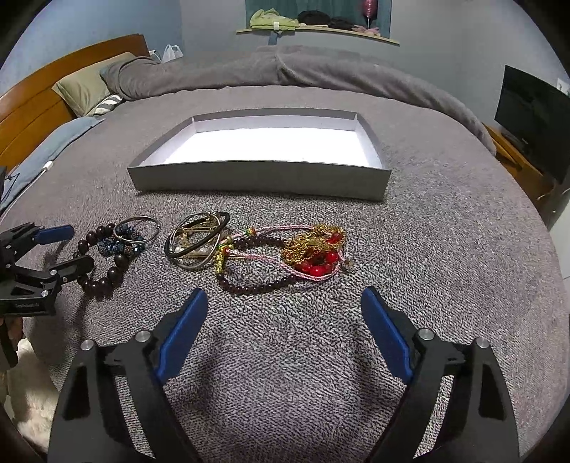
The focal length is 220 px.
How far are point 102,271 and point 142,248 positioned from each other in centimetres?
5.5

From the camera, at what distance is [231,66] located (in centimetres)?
65.7

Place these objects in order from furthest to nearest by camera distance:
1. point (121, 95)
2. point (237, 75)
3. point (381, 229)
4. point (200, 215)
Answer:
point (121, 95) > point (237, 75) > point (200, 215) > point (381, 229)

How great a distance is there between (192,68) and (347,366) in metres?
1.131

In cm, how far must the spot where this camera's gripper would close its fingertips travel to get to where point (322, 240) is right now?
5.5

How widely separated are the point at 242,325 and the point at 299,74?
758 mm

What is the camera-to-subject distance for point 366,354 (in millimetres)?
121

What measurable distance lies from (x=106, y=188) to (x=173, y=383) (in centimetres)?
30.6

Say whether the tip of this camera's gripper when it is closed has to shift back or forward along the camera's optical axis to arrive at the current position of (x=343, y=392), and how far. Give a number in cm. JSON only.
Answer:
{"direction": "back", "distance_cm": 2.0}

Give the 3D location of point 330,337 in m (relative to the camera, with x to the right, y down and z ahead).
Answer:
(0.032, 0.068, 0.129)

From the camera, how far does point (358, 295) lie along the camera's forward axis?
0.146m

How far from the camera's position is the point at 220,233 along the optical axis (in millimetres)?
170

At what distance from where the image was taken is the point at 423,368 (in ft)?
0.165

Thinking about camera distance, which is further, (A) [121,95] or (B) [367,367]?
(A) [121,95]

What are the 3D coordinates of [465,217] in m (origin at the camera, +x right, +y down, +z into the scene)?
(0.203, -0.018, 0.181)

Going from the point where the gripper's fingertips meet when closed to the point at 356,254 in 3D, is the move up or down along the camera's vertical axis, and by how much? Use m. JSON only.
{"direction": "up", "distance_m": 0.020}

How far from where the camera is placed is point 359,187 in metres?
0.195

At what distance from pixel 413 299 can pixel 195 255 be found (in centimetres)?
17.4

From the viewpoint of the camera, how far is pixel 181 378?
0.112 metres

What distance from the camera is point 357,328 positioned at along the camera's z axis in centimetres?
13.2

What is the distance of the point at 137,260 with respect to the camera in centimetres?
16.3

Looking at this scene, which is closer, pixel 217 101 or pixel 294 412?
pixel 294 412

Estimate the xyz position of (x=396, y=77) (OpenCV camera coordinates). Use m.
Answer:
(0.377, -0.514, 0.514)

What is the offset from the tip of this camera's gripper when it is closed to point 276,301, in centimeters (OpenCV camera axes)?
(-0.5, 1.1, 1.8)

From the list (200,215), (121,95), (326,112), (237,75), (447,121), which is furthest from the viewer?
(121,95)

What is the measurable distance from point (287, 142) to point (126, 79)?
124.5cm

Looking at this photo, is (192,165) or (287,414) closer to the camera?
(287,414)
